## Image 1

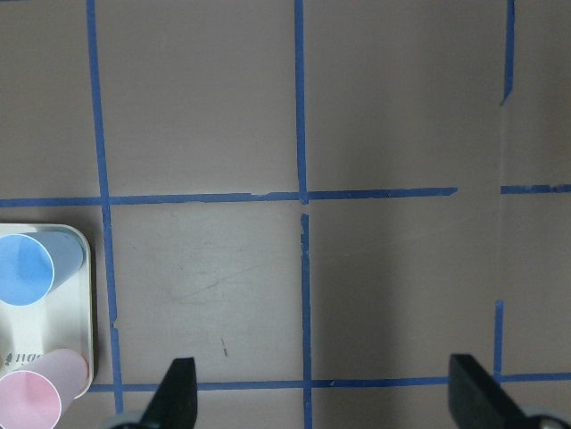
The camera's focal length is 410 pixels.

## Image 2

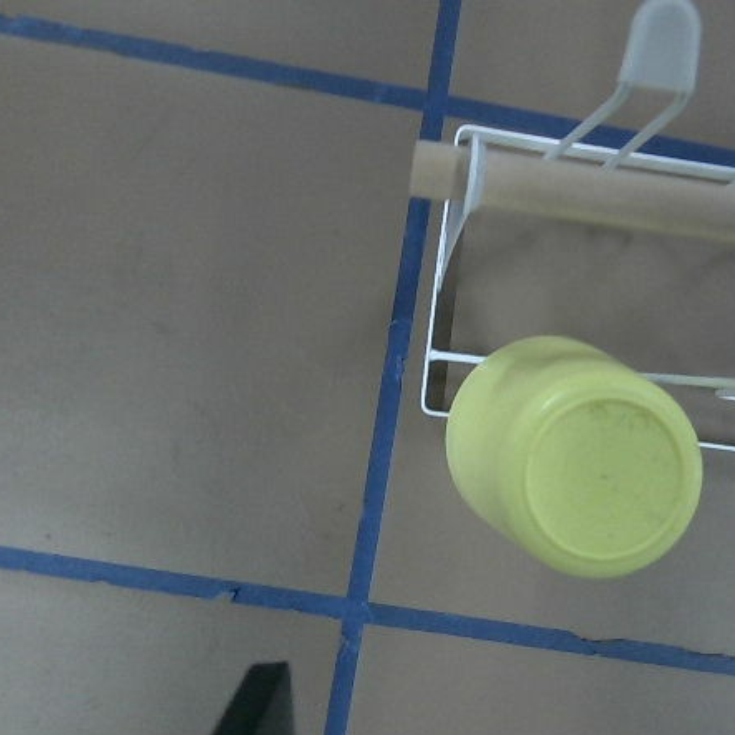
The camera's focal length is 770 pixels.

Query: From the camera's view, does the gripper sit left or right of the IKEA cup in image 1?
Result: right
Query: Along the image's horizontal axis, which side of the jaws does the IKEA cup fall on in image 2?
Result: right
